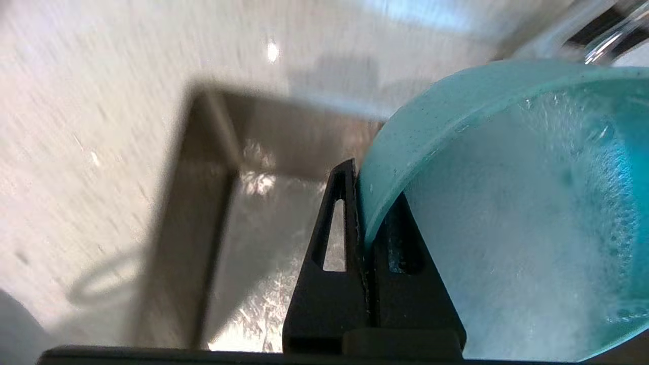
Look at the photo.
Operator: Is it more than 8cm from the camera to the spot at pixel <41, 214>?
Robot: yes
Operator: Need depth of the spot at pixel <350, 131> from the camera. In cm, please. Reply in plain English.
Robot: 26.4cm from the camera.
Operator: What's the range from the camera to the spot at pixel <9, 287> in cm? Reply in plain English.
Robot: About 18.0cm from the camera.
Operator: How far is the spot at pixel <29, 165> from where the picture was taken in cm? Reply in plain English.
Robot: Roughly 19.2cm.
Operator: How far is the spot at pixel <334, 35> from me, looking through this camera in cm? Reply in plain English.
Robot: The spot at pixel <334, 35> sits about 24.6cm away.
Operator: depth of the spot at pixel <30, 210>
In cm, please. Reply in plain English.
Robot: That's 18.8cm.
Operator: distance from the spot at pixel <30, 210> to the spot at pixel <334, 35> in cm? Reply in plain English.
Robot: That's roughly 22.7cm.
